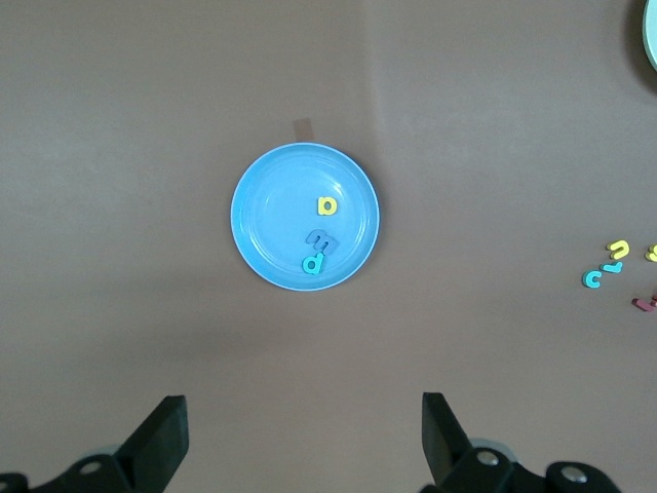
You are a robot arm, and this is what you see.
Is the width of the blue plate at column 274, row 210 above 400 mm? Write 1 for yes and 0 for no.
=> 0
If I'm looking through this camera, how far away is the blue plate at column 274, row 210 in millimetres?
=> 544
